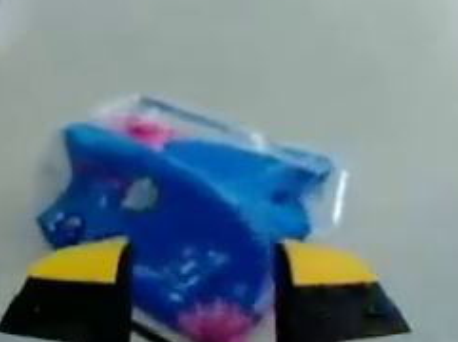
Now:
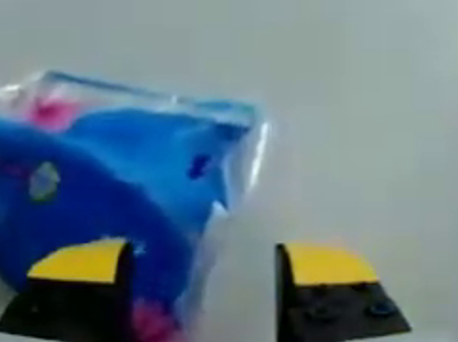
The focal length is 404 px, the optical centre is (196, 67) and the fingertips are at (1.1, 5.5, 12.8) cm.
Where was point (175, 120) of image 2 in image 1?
[264, 159]
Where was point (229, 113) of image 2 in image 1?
[308, 160]
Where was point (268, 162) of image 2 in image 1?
[348, 204]
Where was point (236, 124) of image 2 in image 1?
[316, 171]
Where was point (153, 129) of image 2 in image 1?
[246, 162]
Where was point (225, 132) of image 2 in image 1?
[306, 175]
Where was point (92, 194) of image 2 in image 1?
[193, 210]
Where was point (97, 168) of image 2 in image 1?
[204, 189]
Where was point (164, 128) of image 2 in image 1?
[256, 162]
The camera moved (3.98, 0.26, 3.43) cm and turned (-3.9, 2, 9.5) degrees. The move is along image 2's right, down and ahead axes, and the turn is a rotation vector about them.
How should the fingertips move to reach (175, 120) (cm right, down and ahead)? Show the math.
Match in image 1: (264, 159)
Lens distortion: small
With the camera's turn undone = (264, 159) rotated by (3.9, -2, -9.5) degrees = (261, 119)
Shift in x = 261 - 175 = 86 px
Pixels from centre = 261 - 196 = 65 px
Depth = (focal length · move right - pixels from centre · move ahead) / shift = (404 · 3.98 - 65 · 3.43) / 86 = (1607.92 - 222.95) / 86 = 1384.97 / 86 = 16.1 cm
Right of the camera = (x - centre x) · depth / focal length = (175 - 196) · 16.1 / 404 = -0.8 cm
Down from the camera = (y - centre y) · depth / focal length = (120 - 67) · 16.1 / 404 = 2.1 cm
From the fingertips = (right, down, depth) - fingertips = (-0.8, 2.1, 16.1) - (1.1, 5.5, 12.8) = (-1.9, -3.4, 3.3) cm
Would closing now pinch that exact spot? no
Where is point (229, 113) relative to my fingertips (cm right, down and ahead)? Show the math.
Match in image 1: (308, 160)
Lens distortion: too large to triangulate
Estimated depth ≈ 16.5 cm
Right of the camera = (x - centre x) · depth / focal length = (229 - 196) · 16.5 / 404 = 1.3 cm
Down from the camera = (y - centre y) · depth / focal length = (113 - 67) · 16.5 / 404 = 1.9 cm
From the fingertips = (right, down, depth) - fingertips = (1.3, 1.9, 16.5) - (1.1, 5.5, 12.8) = (0.2, -3.6, 3.7) cm
Would closing now pinch that exact spot? no
